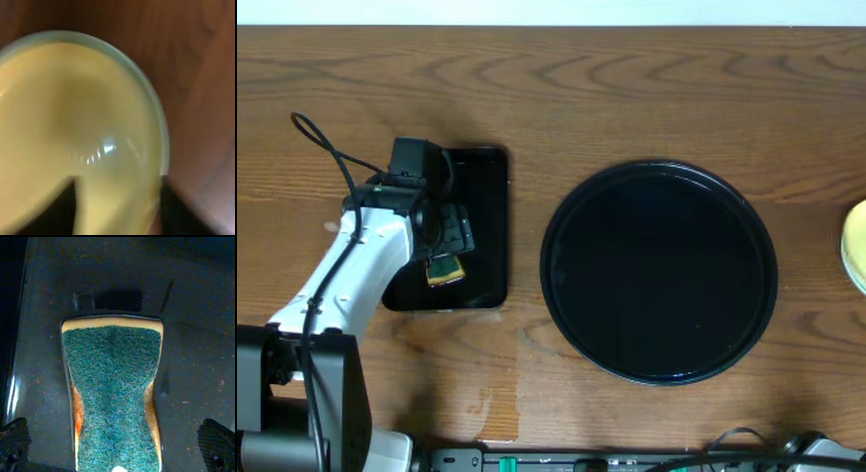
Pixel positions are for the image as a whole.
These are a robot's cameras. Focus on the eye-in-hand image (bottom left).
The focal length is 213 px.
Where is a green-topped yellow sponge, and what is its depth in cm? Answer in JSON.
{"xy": [113, 393], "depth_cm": 11.1}
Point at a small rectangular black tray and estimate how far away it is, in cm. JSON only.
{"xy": [217, 354], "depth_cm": 13.9}
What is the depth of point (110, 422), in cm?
11.4
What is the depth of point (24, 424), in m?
0.09
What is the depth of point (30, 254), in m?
0.13
